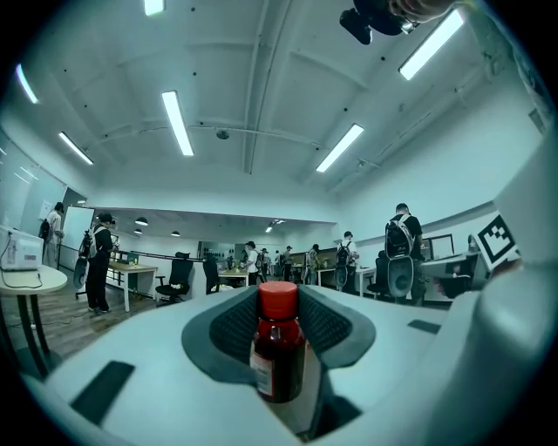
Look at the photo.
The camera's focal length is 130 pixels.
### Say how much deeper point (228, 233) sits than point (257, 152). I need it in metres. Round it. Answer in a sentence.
Point (228, 233) sits 2.2 m further back.

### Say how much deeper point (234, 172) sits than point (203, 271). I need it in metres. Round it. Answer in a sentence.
Point (234, 172) sits 0.8 m further back.

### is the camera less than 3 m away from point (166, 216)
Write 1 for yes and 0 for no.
0

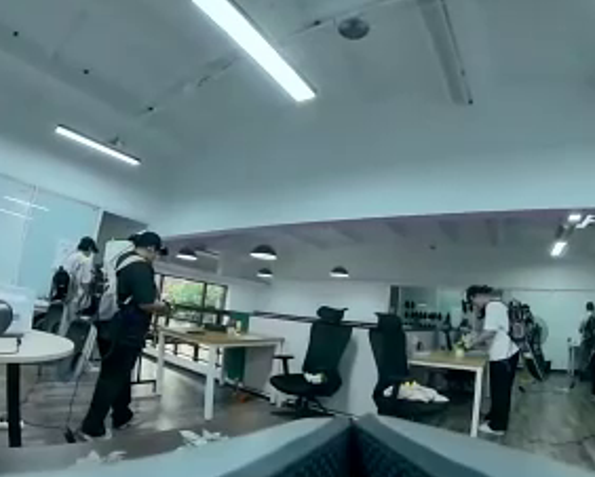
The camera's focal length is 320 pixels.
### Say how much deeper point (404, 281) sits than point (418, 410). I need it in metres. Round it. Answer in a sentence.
Point (404, 281) sits 3.0 m further back.

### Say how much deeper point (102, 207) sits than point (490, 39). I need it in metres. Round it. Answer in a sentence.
Point (102, 207) sits 2.9 m further back.

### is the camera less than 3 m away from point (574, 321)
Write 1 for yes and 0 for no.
0

